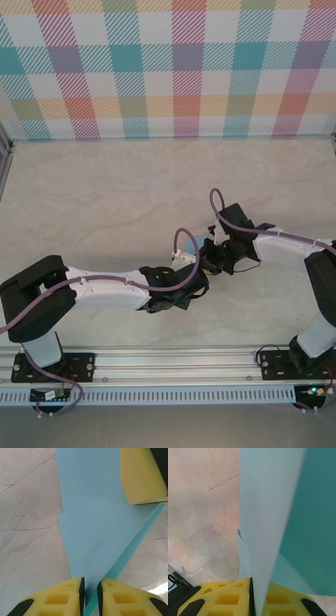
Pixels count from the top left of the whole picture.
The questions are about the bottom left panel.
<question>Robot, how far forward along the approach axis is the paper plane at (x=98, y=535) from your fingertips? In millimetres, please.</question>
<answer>Approximately 28 millimeters.</answer>
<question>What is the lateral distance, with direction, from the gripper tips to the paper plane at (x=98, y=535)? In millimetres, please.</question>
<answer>Just about 6 millimeters to the right.</answer>
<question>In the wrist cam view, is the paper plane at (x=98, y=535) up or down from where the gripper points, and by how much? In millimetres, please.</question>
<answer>Shift 23 millimeters up to line up.</answer>
